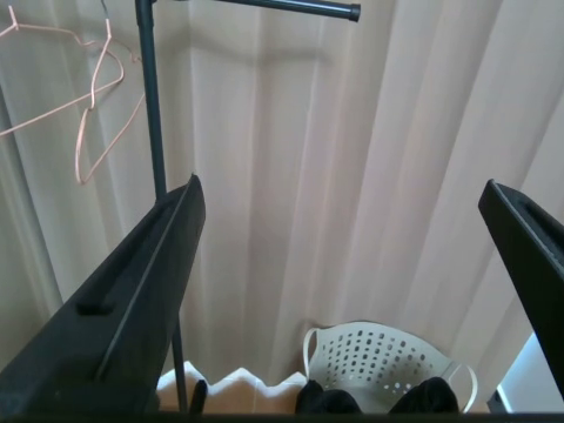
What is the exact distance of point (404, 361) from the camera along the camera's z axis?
1.212 m

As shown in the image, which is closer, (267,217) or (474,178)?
(474,178)

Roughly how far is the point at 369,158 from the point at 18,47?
740 millimetres

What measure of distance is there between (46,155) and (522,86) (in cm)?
103.0

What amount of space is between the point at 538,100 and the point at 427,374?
84.1 cm

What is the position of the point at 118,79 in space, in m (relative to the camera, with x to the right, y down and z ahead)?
(-0.330, -0.269, 0.817)

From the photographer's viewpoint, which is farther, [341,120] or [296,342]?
[296,342]

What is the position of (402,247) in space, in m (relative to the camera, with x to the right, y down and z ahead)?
(0.323, 0.095, 1.006)

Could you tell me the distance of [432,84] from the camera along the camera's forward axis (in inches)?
29.76

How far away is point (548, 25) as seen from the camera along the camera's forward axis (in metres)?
0.674

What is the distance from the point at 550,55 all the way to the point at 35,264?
1.285 meters

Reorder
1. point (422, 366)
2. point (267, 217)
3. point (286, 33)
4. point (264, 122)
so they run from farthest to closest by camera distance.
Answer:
point (422, 366) > point (267, 217) > point (264, 122) > point (286, 33)

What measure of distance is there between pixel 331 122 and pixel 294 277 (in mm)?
453

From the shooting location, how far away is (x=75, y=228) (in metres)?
1.029

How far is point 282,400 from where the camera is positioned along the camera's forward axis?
1326mm

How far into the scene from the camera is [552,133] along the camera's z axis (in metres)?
0.780

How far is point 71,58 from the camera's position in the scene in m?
0.809

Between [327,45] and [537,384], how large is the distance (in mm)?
1129

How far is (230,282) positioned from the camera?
45.64 inches

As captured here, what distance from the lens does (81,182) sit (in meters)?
0.952

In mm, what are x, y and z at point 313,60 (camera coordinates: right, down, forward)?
(64, -299, 762)

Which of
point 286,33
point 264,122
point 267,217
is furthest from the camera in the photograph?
point 267,217
